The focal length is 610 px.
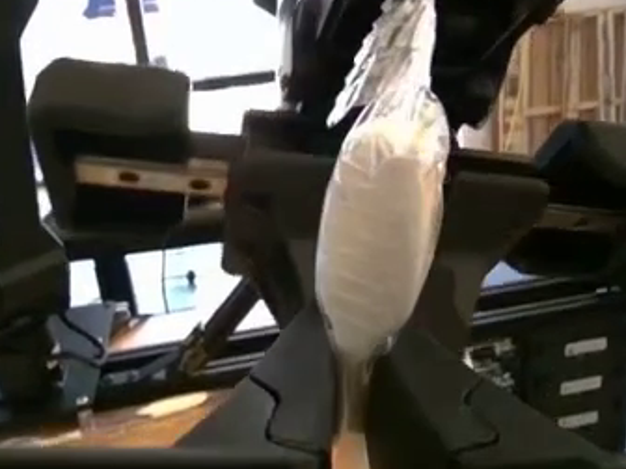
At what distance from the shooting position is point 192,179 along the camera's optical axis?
0.172m

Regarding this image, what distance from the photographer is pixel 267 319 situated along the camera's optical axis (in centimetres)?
61.8

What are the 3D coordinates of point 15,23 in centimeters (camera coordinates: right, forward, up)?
(-20.9, 40.9, 14.9)

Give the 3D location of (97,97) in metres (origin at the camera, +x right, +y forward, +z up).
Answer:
(-0.054, 0.148, 0.034)

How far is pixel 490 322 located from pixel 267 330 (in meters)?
0.220

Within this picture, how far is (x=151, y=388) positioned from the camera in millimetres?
540

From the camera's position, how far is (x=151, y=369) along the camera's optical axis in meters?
0.556

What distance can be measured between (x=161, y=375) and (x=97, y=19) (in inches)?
111.83

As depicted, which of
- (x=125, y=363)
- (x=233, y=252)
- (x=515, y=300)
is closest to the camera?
(x=233, y=252)

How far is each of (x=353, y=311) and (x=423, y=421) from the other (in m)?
0.024

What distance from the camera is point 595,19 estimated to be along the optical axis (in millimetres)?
3287

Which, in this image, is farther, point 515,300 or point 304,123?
point 515,300

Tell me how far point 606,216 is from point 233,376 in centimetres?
42.2

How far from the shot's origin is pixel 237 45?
119.02 inches

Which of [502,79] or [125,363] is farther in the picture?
[125,363]

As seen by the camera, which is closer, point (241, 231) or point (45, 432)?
point (241, 231)

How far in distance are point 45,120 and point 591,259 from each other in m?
0.178

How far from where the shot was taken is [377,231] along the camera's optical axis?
8.4 cm

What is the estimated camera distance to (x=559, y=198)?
7.41 inches

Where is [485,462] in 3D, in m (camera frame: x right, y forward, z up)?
(0.016, 0.056, -0.021)

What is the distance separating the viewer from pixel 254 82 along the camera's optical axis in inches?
121.86

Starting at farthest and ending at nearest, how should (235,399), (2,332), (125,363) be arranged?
1. (125,363)
2. (2,332)
3. (235,399)

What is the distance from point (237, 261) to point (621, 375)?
0.581 m
